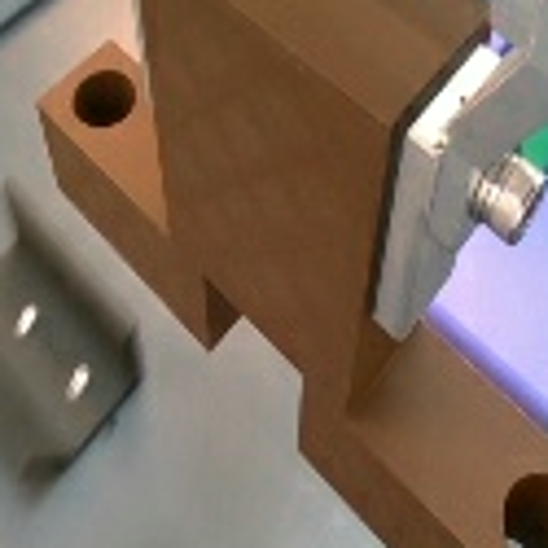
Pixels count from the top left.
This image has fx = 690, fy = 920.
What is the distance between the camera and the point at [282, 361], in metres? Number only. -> 0.436
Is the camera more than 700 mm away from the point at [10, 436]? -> Nope
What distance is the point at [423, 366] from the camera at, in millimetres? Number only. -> 168
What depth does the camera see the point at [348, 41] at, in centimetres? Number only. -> 11.2
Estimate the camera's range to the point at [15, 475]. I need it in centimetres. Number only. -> 39.4
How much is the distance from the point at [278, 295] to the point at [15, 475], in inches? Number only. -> 11.8
